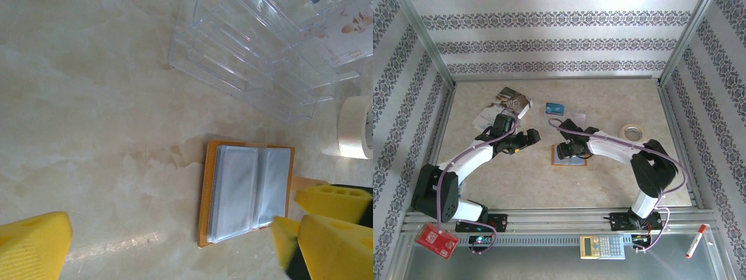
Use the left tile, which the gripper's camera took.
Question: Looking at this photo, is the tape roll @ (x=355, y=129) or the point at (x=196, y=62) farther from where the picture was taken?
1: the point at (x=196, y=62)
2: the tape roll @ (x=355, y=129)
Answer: 2: the tape roll @ (x=355, y=129)

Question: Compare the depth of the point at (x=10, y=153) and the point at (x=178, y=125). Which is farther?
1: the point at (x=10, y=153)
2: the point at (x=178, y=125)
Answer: 2: the point at (x=178, y=125)

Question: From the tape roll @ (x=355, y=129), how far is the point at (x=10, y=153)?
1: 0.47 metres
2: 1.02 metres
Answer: 1: 0.47 metres

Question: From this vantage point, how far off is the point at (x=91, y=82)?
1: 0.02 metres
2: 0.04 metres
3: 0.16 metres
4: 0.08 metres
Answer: 3: 0.16 metres

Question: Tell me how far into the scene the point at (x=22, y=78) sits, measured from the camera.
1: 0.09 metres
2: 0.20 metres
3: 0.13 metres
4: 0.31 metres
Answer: 3: 0.13 metres

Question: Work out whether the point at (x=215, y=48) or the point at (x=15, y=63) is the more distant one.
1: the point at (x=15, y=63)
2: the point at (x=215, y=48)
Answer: 2: the point at (x=215, y=48)

